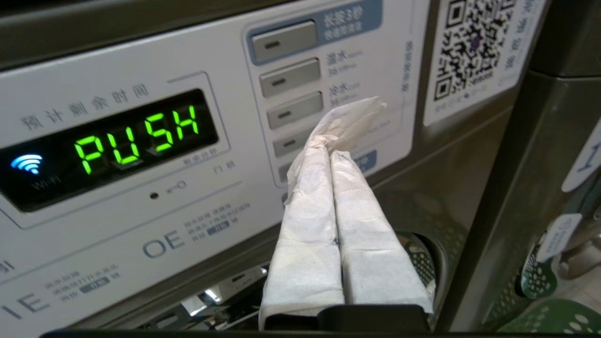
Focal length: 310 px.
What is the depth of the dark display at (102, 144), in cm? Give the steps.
Actual span ≈ 2.3 cm
Endpoints: (95, 120), (114, 180)
Apparent span = √((114 - 95)² + (180 - 120)²) = 63 px
Distance from the camera = focal length × actual span / apparent span = 310 × 2.3 / 63 = 11.3 cm
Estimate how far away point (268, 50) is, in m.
0.113
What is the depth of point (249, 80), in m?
0.116
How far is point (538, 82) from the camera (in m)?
0.303
